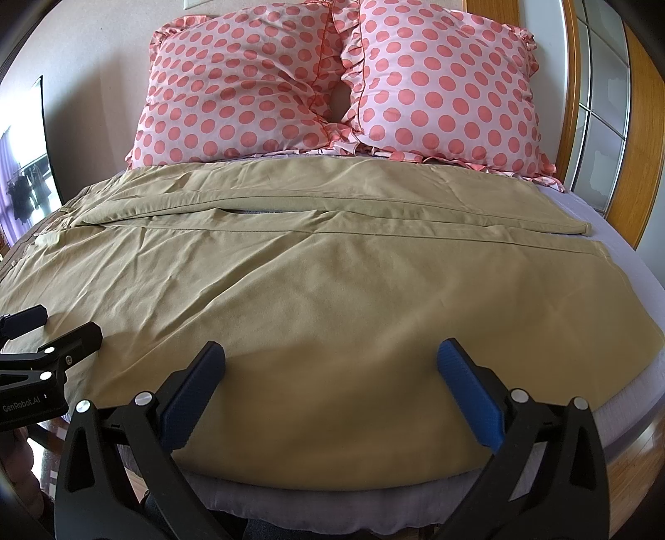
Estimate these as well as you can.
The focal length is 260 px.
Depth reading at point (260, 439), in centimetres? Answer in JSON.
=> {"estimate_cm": 8.2}
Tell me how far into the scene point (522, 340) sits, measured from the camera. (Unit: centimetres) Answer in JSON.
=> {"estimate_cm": 11.3}
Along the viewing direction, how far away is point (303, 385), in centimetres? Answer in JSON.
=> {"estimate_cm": 10.2}
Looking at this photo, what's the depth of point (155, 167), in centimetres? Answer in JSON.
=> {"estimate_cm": 36.5}
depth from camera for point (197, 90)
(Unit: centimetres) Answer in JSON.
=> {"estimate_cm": 35.2}
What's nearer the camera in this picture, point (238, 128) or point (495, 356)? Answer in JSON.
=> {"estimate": "point (495, 356)"}
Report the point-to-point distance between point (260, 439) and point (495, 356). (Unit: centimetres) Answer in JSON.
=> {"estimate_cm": 11.8}
